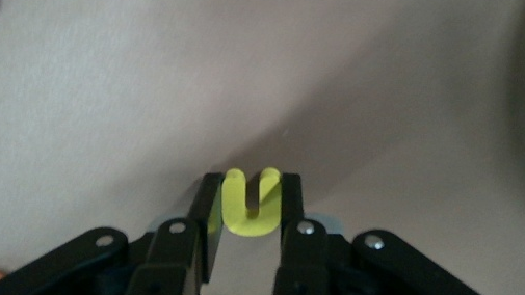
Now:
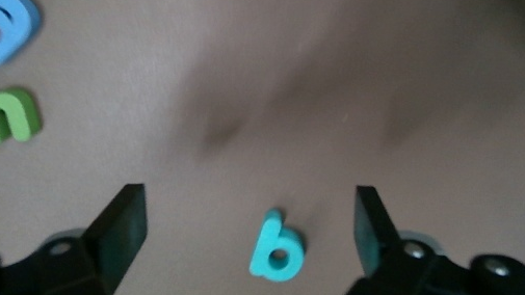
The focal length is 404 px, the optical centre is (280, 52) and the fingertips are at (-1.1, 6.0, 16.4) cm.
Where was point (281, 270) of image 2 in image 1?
out of view
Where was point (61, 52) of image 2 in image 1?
[5, 56]
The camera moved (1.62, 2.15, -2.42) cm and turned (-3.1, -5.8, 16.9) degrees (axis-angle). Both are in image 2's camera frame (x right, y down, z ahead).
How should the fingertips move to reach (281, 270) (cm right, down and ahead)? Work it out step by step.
In image 1: out of view, so can't triangulate
Depth by eye ≈ 19.6 cm
Right of the camera = (x - centre x) × depth / focal length = (281 - 280) × 19.6 / 404 = 0.0 cm
Down from the camera = (y - centre y) × depth / focal length = (270 - 52) × 19.6 / 404 = 10.6 cm
Offset = (right, down, depth) - fingertips = (0.0, 10.6, 19.6) - (-1.1, 6.0, 16.4) = (1.1, 4.6, 3.2) cm
If I closed now, would that point be between the fingertips? no
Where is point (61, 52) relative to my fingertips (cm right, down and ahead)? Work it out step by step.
In image 1: (5, 56)
Lens distortion: small
Corrected for the turn = (5, 56) rotated by (3.1, 5.8, -16.9) degrees = (70, 104)
Disparity in y = 104 - 52 = 52 px
Pixels from centre = 104 - 52 = 52 px
Depth = (focal length × move down - pixels from centre × move ahead) / disparity = (404 × 2.15 - 52 × (-2.42)) / 52 = (868.6 - (-125.84)) / 52 = 994.44 / 52 = 19.1 cm
Right of the camera = (x - centre x) × depth / focal length = (61 - 280) × 19.1 / 404 = -10.4 cm
Down from the camera = (y - centre y) × depth / focal length = (52 - 52) × 19.1 / 404 = 0.0 cm
Offset = (right, down, depth) - fingertips = (-10.4, 0.0, 19.1) - (-1.1, 6.0, 16.4) = (-9.3, -6.0, 2.7) cm
If I closed now, would that point be between the fingertips? no
